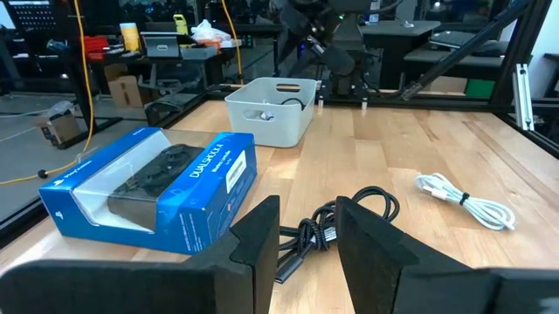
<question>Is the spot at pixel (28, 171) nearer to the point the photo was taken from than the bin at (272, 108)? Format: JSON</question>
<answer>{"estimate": false}</answer>
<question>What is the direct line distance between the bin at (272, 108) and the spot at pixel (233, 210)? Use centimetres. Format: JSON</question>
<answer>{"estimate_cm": 20.1}</answer>
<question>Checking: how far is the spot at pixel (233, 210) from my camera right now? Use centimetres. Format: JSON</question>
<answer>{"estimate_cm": 34.8}</answer>
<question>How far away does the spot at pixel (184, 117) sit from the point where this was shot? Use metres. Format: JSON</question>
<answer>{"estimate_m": 0.663}</answer>
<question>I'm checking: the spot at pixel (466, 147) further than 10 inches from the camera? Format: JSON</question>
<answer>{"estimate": true}</answer>
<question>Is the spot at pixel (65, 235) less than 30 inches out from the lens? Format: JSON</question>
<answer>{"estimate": true}</answer>
